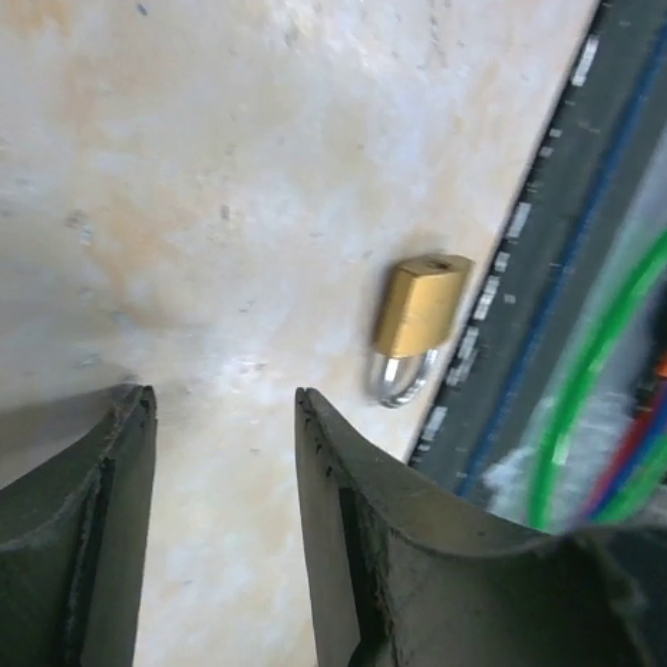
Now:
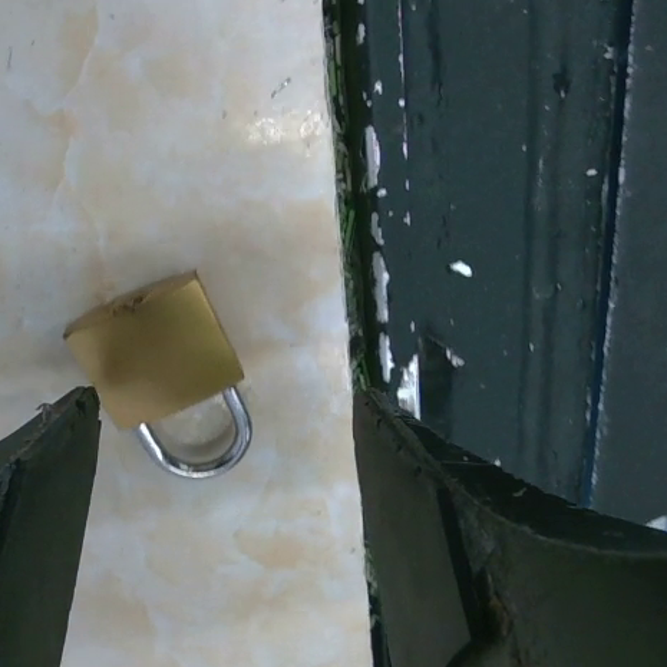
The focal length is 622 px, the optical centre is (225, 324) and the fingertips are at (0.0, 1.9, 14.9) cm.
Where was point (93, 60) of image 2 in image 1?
[485, 96]
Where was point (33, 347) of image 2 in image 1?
[362, 277]
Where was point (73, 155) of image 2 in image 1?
[449, 150]
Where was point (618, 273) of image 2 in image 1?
[545, 321]
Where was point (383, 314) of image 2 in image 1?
[482, 315]
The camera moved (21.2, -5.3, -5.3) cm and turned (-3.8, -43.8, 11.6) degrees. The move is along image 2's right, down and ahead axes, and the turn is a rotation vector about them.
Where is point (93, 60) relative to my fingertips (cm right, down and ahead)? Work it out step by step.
Match in image 1: (485, 96)
Lens distortion: small
Without the rotation = (485, 96) rotated by (3.8, 43.8, -11.6) degrees = (1507, -471)
Disparity in x = 1507 - 93 = 1414 px
Pixels from centre = 1507 - 225 = 1282 px
Depth = (focal length * move right - pixels from centre * move ahead) / disparity = (622 * 21.2 - 1282 * (-5.3)) / 1414 = (13186.4 - (-6794.6)) / 1414 = 19981 / 1414 = 14.1 cm
Right of the camera = (x - centre x) * depth / focal length = (93 - 225) * 14.1 / 622 = -3.0 cm
Down from the camera = (y - centre y) * depth / focal length = (60 - 324) * 14.1 / 622 = -6.0 cm
Offset = (right, down, depth) - fingertips = (-3.0, -6.0, 14.1) - (0.0, 1.9, 14.9) = (-3.0, -7.9, -0.8) cm
Between the fingers? no
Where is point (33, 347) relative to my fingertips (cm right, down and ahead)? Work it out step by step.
Match in image 1: (362, 277)
Lens distortion: small
Without the rotation = (362, 277) rotated by (3.8, 43.8, -11.6) degrees = (1121, 60)
Disparity in x = 1121 - 33 = 1088 px
Pixels from centre = 1121 - 225 = 896 px
Depth = (focal length * move right - pixels from centre * move ahead) / disparity = (622 * 21.2 - 896 * (-5.3)) / 1088 = (13186.4 - (-4748.8)) / 1088 = 17935.2 / 1088 = 16.5 cm
Right of the camera = (x - centre x) * depth / focal length = (33 - 225) * 16.5 / 622 = -5.1 cm
Down from the camera = (y - centre y) * depth / focal length = (347 - 324) * 16.5 / 622 = 0.6 cm
Offset = (right, down, depth) - fingertips = (-5.1, 0.6, 16.5) - (0.0, 1.9, 14.9) = (-5.1, -1.3, 1.6) cm
Between the fingers? no
